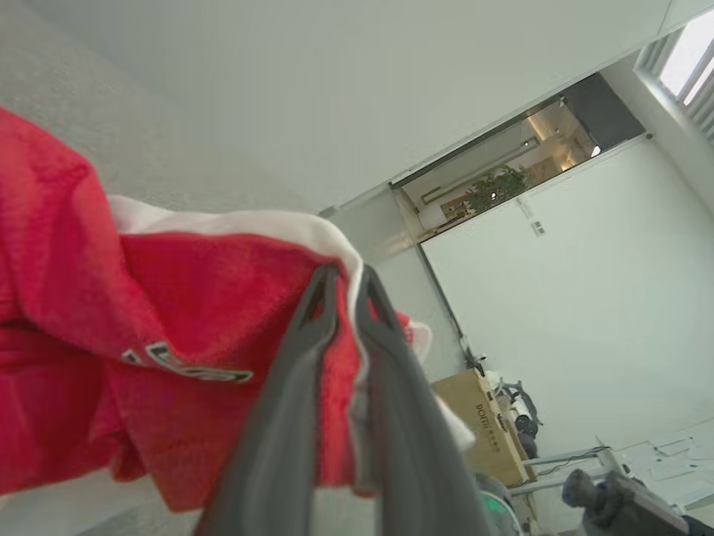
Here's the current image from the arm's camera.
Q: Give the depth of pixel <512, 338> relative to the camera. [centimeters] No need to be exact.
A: 320 centimeters
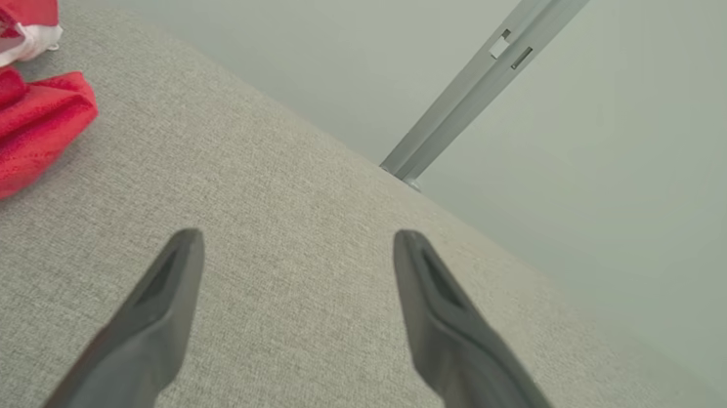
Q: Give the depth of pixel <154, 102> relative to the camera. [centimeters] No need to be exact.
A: 29 centimeters
